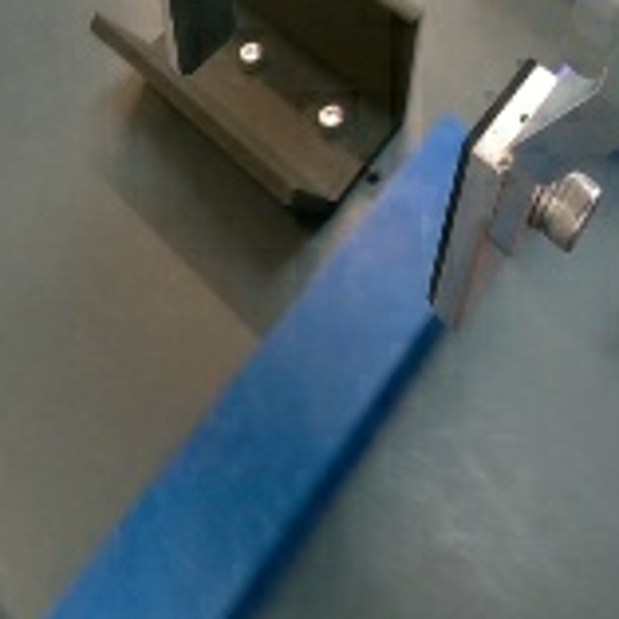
Query: What's the distance to the spot at (289, 341) from the camera position?
Result: 0.205 metres.
Query: What's the distance to the spot at (510, 392) from the camera position?
Result: 0.240 metres.
Query: What's the distance to the spot at (136, 305) from the camera position?
Result: 0.252 metres.
